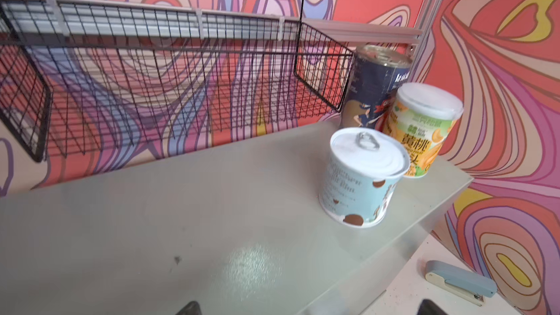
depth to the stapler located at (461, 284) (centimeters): 55.4
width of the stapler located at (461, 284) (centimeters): 6.7
